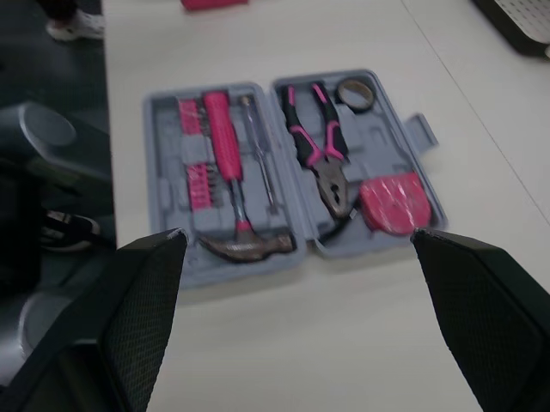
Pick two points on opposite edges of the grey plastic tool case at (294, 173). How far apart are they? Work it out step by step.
Actual size ≈ 24.9 cm
Edge pixels: (148, 193), (418, 157)
Size in pixels = √((418 − 148)² + (193 − 157)²) = 272 px
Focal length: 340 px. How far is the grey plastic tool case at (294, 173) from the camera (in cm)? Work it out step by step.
Distance from the camera = focal length × actual size ÷ size in pixels = 340 × 24.9 ÷ 272 = 31.1 cm
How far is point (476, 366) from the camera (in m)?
0.073
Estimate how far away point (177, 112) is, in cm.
34.0
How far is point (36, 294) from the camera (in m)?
0.314
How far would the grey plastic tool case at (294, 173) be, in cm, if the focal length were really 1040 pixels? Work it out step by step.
Distance from the camera = focal length × actual size ÷ size in pixels = 1040 × 24.9 ÷ 272 = 95.2 cm
